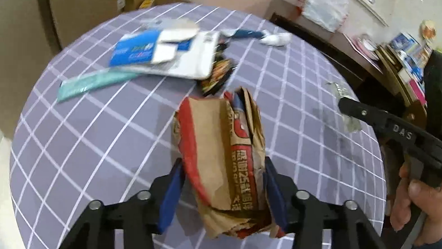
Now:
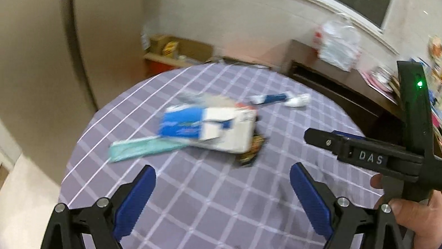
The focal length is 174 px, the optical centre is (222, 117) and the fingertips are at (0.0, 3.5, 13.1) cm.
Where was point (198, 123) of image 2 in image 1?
[151, 46]
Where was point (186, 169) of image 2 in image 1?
[136, 102]
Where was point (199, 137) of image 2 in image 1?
[151, 60]
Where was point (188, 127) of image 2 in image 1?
[140, 51]
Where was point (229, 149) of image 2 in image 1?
[186, 74]
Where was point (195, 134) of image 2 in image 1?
[147, 58]
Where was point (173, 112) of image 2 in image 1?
[127, 39]
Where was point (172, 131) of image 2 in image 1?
[123, 59]
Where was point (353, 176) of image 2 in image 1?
[340, 125]
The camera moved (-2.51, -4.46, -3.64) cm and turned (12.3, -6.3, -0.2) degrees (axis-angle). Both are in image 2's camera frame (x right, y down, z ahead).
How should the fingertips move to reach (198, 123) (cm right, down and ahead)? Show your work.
Match in image 1: (151, 46)
Lens distortion: too large to triangulate
Depth by eye: about 21.2 cm
Right of the camera = (x - centre x) * depth / focal length = (198 - 222) * 21.2 / 174 = -2.9 cm
Down from the camera = (y - centre y) * depth / focal length = (123 - 117) * 21.2 / 174 = 0.7 cm
From the fingertips = (right, down, depth) - fingertips = (-2.9, 0.7, 21.2) - (0.0, 3.5, 13.1) = (-2.9, -2.8, 8.1) cm
If I closed now, would that point be between the fingertips? no
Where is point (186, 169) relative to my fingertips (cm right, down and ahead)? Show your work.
Match in image 1: (136, 102)
Lens distortion: too large to triangulate
Depth by eye: about 20.2 cm
Right of the camera: about -4.3 cm
Down from the camera: about 6.3 cm
From the fingertips = (right, down, depth) - fingertips = (-4.3, 6.3, 20.2) - (0.0, 3.5, 13.1) = (-4.3, 2.8, 7.1) cm
If I closed now, would that point be between the fingertips? no
